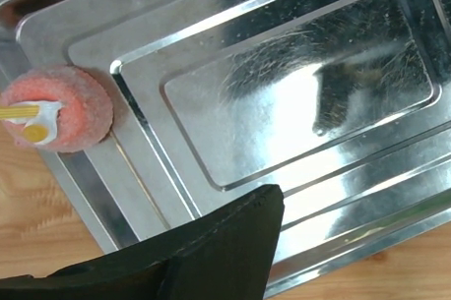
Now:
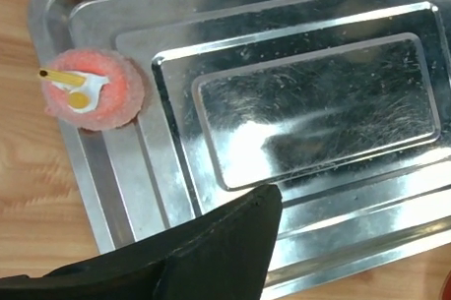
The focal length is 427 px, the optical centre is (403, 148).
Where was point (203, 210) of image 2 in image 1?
[201, 212]
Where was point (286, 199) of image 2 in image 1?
[285, 190]
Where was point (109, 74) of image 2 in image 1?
[61, 97]
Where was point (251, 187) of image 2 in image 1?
[246, 183]
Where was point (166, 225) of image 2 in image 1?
[168, 228]
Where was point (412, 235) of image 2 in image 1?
[423, 211]
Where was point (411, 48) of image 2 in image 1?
[391, 0]
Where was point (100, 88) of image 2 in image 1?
[57, 114]
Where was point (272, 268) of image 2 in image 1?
[278, 260]
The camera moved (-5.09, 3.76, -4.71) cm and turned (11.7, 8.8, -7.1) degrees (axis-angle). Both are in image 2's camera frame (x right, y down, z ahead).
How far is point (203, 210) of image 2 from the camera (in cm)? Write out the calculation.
Match in image 1: (201, 212)
Lens distortion: small
Corrected for the turn = (201, 212) rotated by (-11.7, -8.8, 7.1) degrees = (87, 282)
Parallax in x = 87 - 203 = -116 px
Pixels from centre = 87 - 403 = -316 px
Depth = (focal length * move right - pixels from centre * move ahead) / parallax = (427 * (-5.09) - (-316) * (-4.71)) / (-116) = (-2173.43 - 1488.36) / (-116) = -3661.79 / (-116) = 31.6 cm
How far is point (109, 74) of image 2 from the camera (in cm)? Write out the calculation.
Match in image 1: (61, 97)
Lens distortion: too large to triangulate
Depth by eye ≈ 26.7 cm
